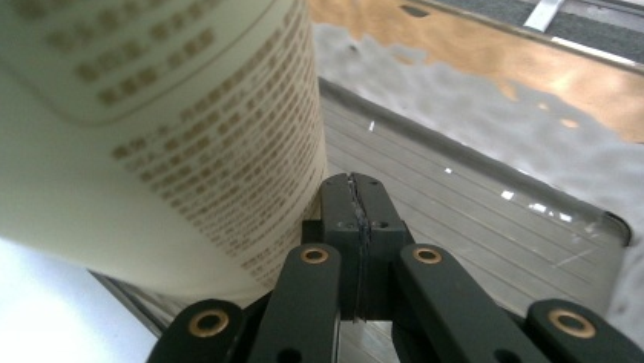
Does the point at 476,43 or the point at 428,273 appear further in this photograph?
the point at 476,43

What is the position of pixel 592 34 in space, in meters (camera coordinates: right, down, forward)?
(0.882, -0.480, 1.085)

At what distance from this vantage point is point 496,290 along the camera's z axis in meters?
0.152

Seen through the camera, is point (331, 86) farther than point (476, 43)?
Yes

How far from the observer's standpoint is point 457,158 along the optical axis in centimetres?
18.5

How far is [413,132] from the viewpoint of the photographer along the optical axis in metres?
0.194

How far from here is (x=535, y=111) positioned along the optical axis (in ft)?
0.478

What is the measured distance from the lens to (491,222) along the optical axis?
0.167 metres

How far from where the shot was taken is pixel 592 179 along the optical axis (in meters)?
0.155

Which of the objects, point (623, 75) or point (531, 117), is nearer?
point (623, 75)

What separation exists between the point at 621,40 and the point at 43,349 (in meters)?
1.510

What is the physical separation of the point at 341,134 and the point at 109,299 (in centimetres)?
15.0

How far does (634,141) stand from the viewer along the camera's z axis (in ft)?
0.436

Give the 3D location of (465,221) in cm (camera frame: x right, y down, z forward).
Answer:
(7.2, 2.0, 16.8)

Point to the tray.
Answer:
(492, 228)

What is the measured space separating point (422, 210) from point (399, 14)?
3.72 inches

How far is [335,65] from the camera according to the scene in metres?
0.204

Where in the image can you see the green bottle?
[151, 127]
